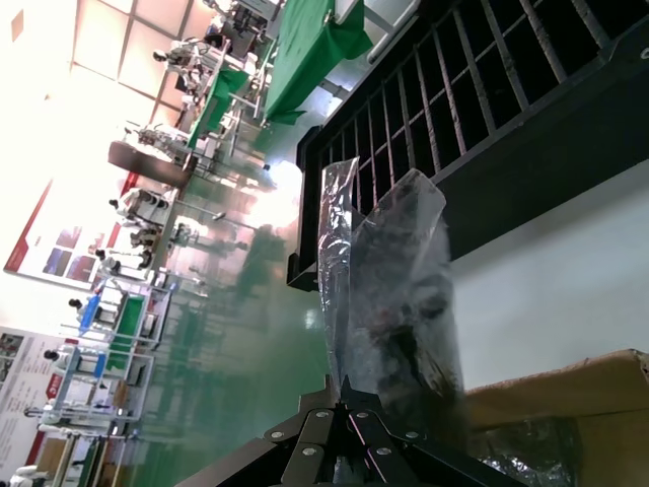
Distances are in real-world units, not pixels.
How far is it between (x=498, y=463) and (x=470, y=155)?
0.31 meters

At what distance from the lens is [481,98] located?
0.47 metres

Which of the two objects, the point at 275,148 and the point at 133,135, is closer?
the point at 275,148

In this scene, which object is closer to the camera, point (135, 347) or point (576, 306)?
point (576, 306)

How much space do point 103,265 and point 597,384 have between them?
685.5cm

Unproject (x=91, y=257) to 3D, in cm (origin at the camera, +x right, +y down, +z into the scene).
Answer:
(-391.0, 26.6, 671.3)

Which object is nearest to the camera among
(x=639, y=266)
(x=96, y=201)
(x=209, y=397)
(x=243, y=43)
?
(x=639, y=266)

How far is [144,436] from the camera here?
211.42 inches

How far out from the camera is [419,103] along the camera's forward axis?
595mm

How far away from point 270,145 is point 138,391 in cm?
424.1

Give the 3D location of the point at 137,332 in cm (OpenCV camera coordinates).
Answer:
(-271.5, 133.5, 582.6)

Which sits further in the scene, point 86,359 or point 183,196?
point 183,196

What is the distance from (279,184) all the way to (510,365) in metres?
3.53

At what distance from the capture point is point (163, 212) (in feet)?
14.97

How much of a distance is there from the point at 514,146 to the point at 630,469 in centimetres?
30.1

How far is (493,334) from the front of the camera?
19.27 inches

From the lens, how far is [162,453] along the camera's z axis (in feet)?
14.48

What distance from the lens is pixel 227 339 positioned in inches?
147.42

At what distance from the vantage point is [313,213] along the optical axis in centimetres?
73.0

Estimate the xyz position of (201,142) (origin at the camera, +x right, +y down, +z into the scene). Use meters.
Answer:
(-1.893, -1.554, 6.237)

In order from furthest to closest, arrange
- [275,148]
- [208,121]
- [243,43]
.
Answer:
[243,43], [208,121], [275,148]

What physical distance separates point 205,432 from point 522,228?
3.65m

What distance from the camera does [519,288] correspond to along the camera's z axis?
478 millimetres
